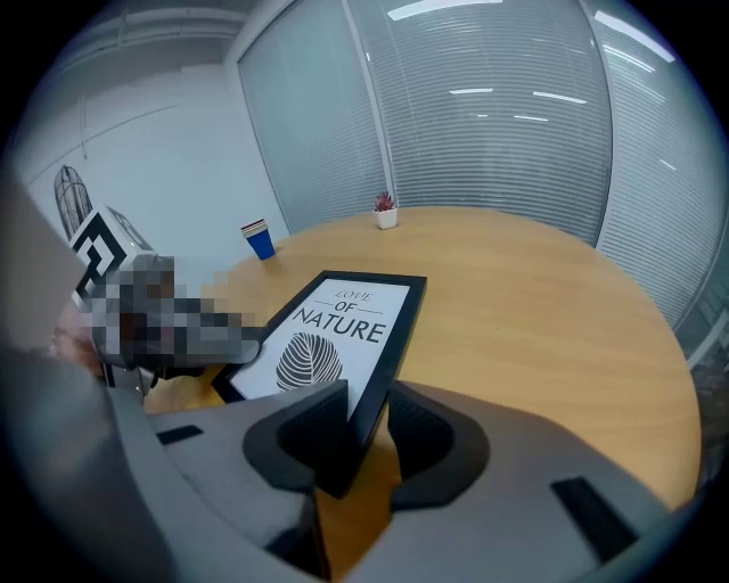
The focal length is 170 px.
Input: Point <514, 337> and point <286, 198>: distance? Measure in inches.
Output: 66
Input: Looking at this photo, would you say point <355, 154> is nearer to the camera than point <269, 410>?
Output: no
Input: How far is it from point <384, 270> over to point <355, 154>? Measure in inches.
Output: 38
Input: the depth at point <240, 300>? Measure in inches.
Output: 11
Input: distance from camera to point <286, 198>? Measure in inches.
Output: 51
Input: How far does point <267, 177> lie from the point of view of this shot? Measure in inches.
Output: 49
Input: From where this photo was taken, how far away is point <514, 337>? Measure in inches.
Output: 5
